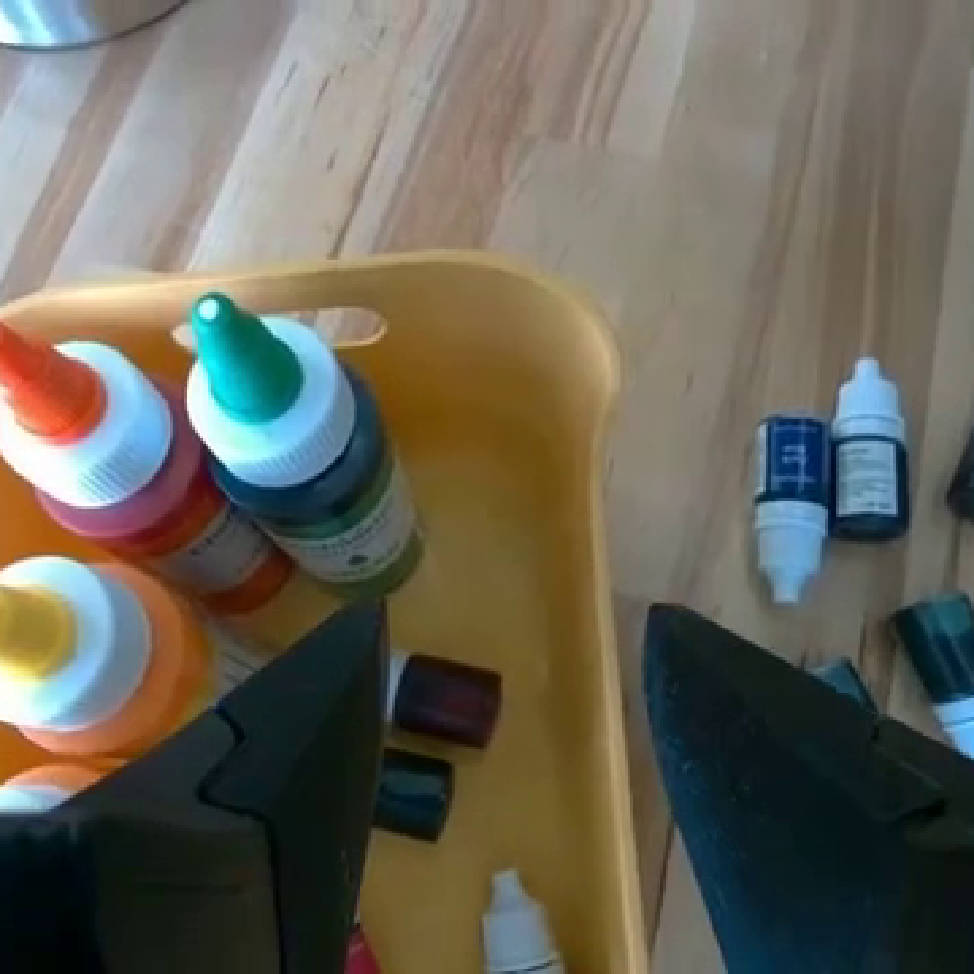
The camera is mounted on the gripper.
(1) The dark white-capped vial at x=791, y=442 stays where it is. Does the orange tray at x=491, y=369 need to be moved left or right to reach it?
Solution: right
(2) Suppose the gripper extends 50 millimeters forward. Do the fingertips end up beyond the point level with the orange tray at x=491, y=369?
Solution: no
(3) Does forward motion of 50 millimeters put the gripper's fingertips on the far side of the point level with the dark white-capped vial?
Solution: no
